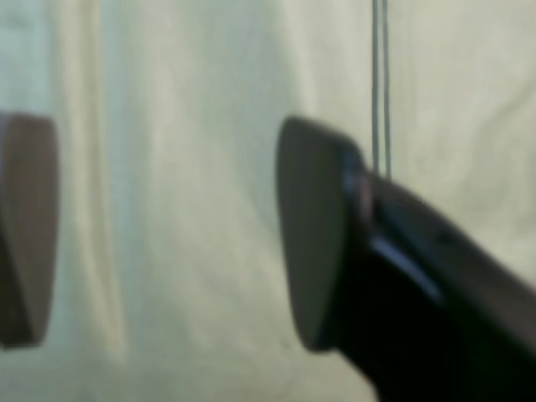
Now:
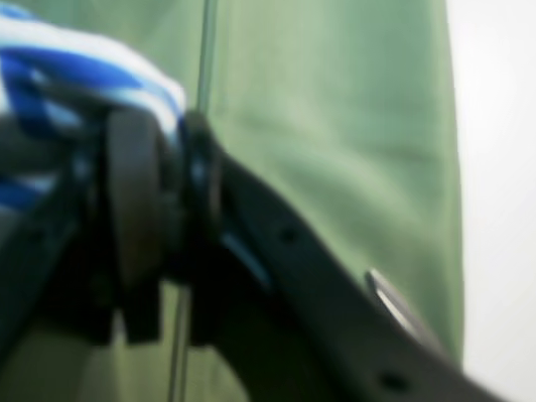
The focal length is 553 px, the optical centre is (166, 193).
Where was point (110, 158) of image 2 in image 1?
on the gripper
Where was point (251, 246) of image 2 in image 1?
on the gripper
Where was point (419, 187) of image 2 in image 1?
out of view
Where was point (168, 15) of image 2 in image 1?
out of view
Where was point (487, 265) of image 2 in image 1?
out of view
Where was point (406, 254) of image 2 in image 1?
out of view
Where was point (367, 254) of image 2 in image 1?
out of view
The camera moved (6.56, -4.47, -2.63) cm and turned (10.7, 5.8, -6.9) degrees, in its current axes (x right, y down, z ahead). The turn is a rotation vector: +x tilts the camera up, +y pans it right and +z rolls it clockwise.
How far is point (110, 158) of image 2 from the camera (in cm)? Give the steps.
In image 1: it moves with the camera, so can't triangulate
Depth by eye: about 9.9 cm
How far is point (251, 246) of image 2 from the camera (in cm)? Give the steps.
In image 1: it moves with the camera, so can't triangulate
Depth by eye: about 8.3 cm
